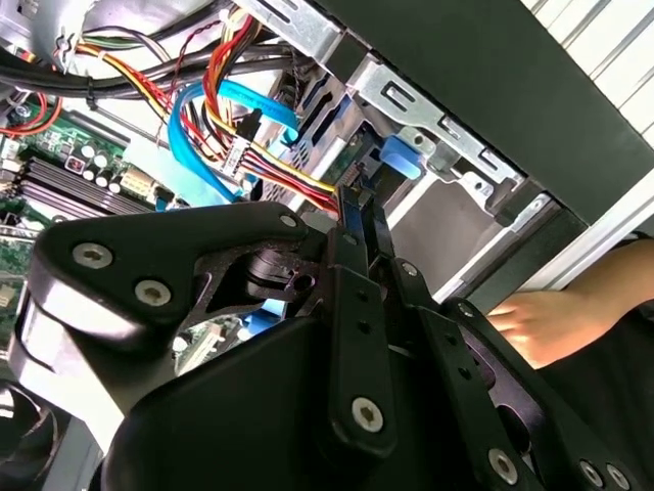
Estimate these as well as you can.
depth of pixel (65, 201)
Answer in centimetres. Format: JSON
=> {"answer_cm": 29}
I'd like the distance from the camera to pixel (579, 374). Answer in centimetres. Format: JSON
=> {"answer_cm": 53}
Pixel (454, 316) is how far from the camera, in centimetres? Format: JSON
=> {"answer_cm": 12}
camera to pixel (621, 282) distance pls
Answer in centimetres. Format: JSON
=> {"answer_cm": 48}
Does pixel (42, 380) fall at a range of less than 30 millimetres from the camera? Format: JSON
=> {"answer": false}
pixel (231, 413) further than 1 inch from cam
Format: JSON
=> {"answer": true}
